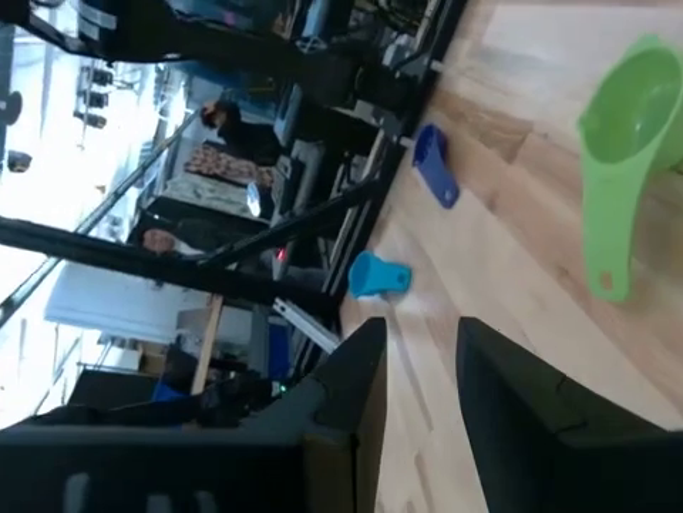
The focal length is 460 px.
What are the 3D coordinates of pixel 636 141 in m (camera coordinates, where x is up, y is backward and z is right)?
(0.065, -0.246, 0.167)

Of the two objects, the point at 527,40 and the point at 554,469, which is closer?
the point at 554,469

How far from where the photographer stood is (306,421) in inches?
2.39

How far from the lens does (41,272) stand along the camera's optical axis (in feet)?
12.835

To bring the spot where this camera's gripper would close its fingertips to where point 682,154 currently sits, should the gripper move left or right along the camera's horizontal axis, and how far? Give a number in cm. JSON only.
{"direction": "right", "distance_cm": 15.4}

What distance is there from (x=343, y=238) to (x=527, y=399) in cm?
73.6

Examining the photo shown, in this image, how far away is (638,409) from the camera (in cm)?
21.9

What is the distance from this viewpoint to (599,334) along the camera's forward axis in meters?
0.255

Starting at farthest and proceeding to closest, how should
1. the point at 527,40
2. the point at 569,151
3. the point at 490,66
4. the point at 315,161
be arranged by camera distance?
1. the point at 315,161
2. the point at 490,66
3. the point at 527,40
4. the point at 569,151

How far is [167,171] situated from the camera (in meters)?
4.718

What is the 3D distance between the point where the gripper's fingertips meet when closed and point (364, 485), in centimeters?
4.1

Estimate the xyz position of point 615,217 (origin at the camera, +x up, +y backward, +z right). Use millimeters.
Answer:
(20, -227, 142)

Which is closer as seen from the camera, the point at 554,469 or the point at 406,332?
the point at 554,469

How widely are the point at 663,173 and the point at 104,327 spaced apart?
4343 mm

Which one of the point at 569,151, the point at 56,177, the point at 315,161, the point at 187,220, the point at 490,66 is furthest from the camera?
the point at 56,177

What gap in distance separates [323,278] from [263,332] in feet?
8.205

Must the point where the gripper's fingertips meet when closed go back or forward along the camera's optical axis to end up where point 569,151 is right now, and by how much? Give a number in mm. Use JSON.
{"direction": "forward", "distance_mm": 213}

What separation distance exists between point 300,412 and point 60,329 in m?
4.547

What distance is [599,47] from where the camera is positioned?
31.6 centimetres

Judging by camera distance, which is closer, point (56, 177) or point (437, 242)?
point (437, 242)

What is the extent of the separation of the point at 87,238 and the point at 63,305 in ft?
12.348

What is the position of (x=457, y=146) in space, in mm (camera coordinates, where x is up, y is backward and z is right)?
(123, -506, 130)

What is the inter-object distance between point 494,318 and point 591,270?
0.402 feet

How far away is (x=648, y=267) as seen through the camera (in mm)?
235

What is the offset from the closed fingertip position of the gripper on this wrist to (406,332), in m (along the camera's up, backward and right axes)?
(-0.066, -0.403, 0.053)

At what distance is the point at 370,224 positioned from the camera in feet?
2.376

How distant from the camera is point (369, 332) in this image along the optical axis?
95 mm
